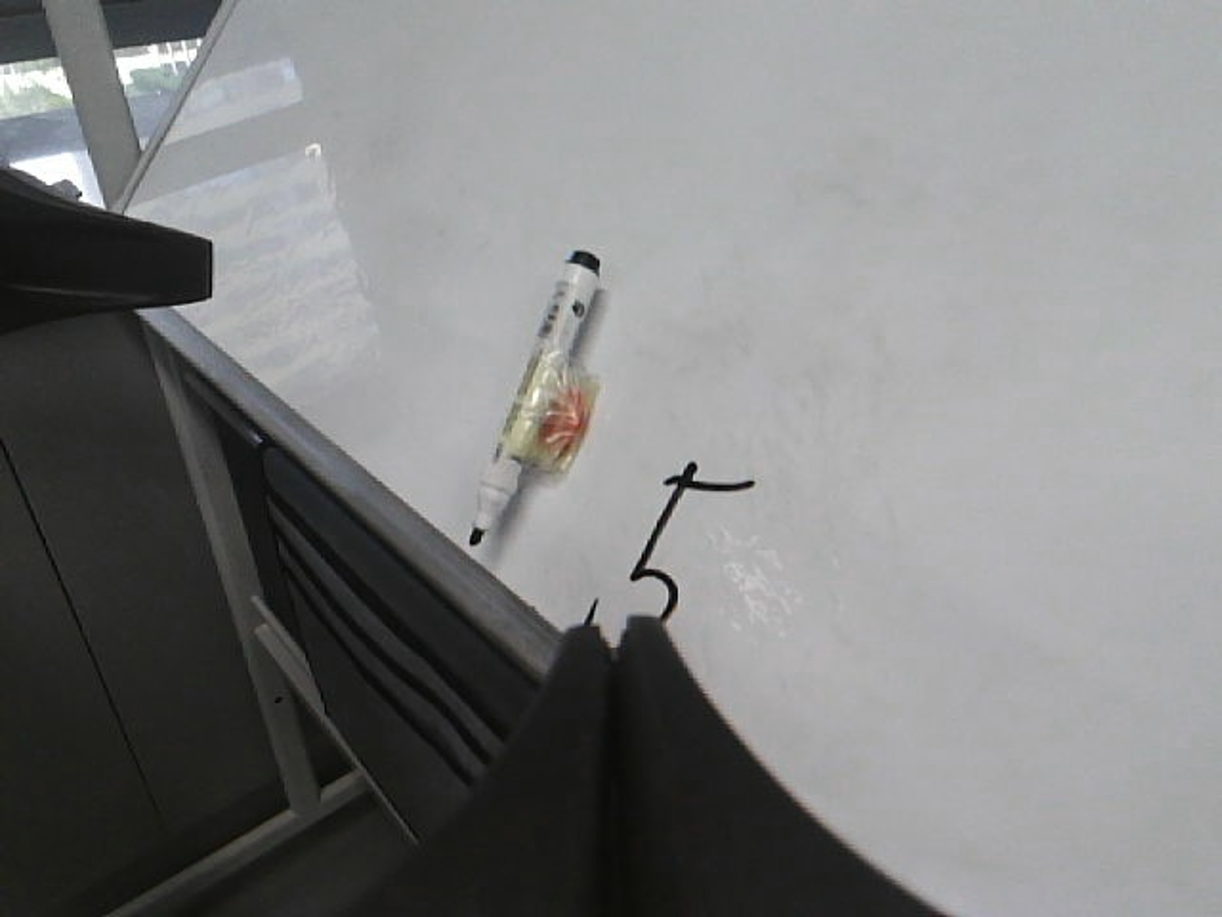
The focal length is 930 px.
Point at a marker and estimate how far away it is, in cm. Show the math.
Position in the image: (566, 314)
Endpoints: (487, 530), (593, 254)
Apparent span = sqrt((593 - 487)^2 + (530 - 254)^2) = 296 px
True span: about 12.2 cm
Distance from the camera = focal length * true span / apparent span = 930 * 12.2 / 296 = 38.3 cm
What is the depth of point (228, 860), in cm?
119.4
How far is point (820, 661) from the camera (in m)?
0.297
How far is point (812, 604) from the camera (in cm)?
30.5
